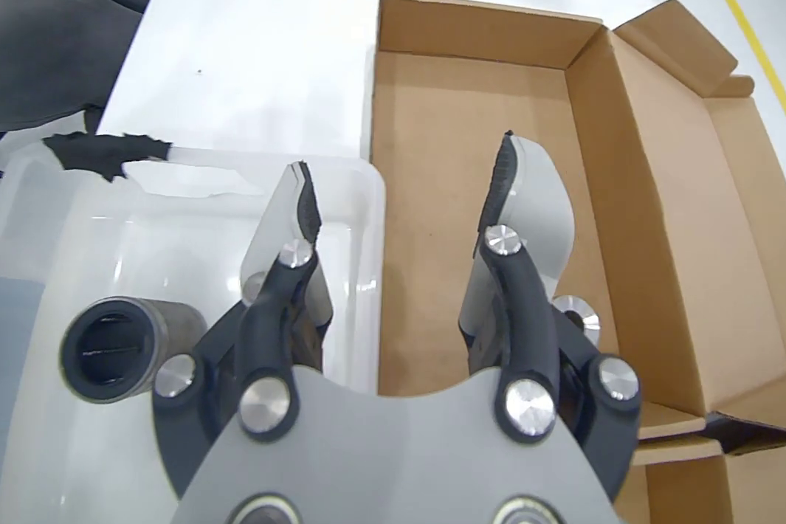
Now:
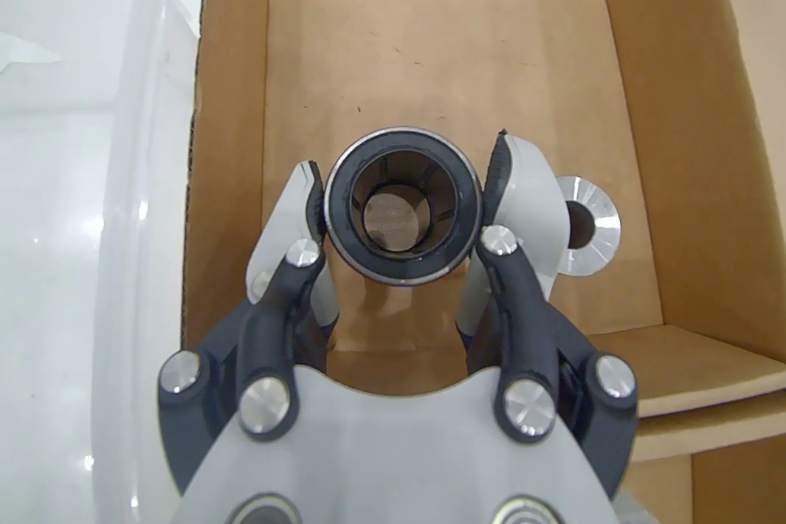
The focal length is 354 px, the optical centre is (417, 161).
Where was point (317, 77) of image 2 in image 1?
[403, 210]
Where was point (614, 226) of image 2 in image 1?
[595, 326]
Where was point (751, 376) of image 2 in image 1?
[673, 421]
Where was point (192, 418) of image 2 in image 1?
on the gripper
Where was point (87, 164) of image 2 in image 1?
[237, 259]
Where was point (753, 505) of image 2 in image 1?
[688, 522]
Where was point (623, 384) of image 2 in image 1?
on the gripper
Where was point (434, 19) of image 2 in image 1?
[477, 176]
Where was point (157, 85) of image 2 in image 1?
[379, 242]
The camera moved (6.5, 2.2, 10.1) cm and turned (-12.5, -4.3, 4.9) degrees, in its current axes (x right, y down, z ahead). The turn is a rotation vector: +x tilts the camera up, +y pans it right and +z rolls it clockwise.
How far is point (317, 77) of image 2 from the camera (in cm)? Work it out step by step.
Match in image 1: (403, 210)
Lens distortion: small
Without the rotation = (403, 210) rotated by (12.5, 4.3, -4.9) degrees = (431, 132)
Shift in x = 431 - 317 = 114 px
Pixels from centre = 431 - 417 = 14 px
Depth = (focal length * move right - pixels from centre * move ahead) / shift = (354 * 6.5 - 14 * 10.1) / 114 = (2301 - 141.4) / 114 = 2159.6 / 114 = 18.9 cm
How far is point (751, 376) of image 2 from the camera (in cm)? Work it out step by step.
Match in image 1: (673, 421)
Lens distortion: too large to triangulate
Estimated depth ~ 11.2 cm
